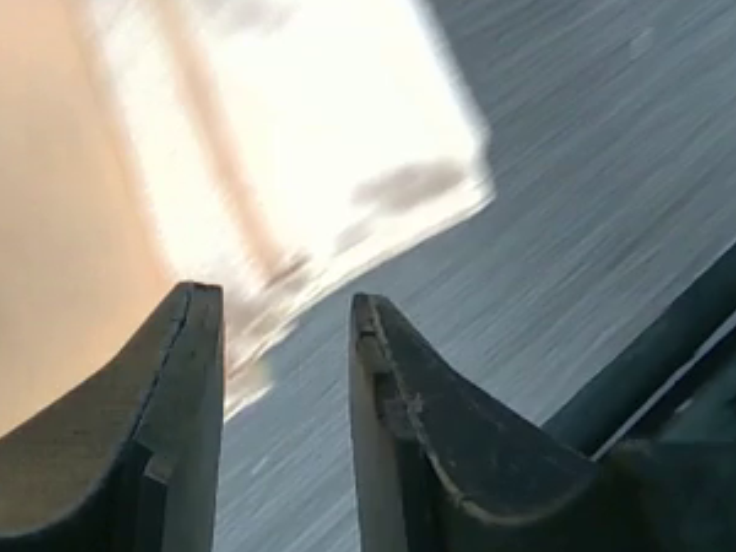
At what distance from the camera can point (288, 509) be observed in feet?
0.886

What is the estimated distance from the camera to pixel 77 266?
216 millimetres

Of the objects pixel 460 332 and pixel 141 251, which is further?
pixel 460 332

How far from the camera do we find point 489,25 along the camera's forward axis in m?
0.289

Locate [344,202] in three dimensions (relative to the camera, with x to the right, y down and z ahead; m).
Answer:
(-0.007, -0.020, 0.261)

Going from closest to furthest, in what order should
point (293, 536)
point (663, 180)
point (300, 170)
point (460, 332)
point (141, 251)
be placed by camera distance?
point (141, 251) < point (300, 170) < point (293, 536) < point (460, 332) < point (663, 180)

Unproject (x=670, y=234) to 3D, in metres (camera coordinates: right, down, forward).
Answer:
(0.111, -0.016, 0.362)

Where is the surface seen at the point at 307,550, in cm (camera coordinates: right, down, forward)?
(-1.7, 7.6, 27.7)

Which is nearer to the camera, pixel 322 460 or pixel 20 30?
pixel 20 30

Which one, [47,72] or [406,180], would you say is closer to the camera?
[47,72]

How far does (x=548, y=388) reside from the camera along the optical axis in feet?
1.088

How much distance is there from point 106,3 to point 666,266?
0.234 meters

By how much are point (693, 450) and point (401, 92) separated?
0.236 meters

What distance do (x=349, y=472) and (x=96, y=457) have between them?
0.205 meters

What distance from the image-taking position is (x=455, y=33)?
11.05 inches

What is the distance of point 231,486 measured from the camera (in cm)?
25.7

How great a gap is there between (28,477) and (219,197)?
163 mm

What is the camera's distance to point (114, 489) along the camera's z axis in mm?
74

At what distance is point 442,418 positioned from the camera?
0.094 metres

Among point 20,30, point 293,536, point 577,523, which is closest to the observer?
point 577,523

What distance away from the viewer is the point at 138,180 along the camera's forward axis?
0.727ft

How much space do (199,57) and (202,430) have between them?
130 millimetres

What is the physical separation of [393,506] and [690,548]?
0.057m
